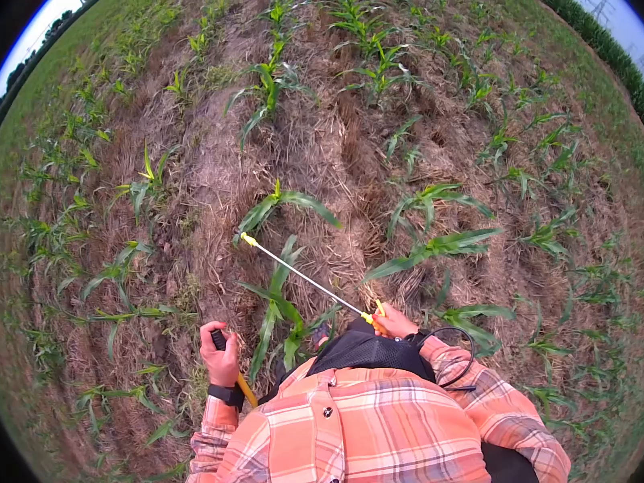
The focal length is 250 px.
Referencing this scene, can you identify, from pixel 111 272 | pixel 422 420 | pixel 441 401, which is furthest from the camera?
pixel 111 272

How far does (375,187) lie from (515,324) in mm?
1358

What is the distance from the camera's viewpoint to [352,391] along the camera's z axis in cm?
24.2

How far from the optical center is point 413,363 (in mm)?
349

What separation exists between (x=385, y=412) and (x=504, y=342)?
1482 millimetres

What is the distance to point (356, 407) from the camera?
0.214 meters

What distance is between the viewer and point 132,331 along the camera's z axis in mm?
1190

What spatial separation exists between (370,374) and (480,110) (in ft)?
7.049

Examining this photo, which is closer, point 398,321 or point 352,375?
point 352,375

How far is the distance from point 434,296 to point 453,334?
231 millimetres

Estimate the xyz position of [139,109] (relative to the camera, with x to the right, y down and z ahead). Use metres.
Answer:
(-1.603, -1.149, 1.471)

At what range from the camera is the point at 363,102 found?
1.464 metres

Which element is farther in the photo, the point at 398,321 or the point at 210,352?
the point at 398,321

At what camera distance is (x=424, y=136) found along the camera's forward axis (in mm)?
1412

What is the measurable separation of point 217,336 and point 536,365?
6.619 feet

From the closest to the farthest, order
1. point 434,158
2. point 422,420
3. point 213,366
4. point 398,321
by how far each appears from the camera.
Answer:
point 422,420 → point 213,366 → point 398,321 → point 434,158

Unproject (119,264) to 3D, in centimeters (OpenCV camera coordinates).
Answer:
(-106.5, 11.1, 97.0)

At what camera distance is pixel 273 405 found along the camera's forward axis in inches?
9.53

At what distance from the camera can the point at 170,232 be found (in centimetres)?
136.2

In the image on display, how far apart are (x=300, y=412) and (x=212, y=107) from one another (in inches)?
73.32

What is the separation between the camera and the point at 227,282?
1.164 meters

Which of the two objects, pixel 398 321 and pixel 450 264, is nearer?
pixel 398 321

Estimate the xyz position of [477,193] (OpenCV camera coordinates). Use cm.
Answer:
(99.8, -31.7, 135.0)
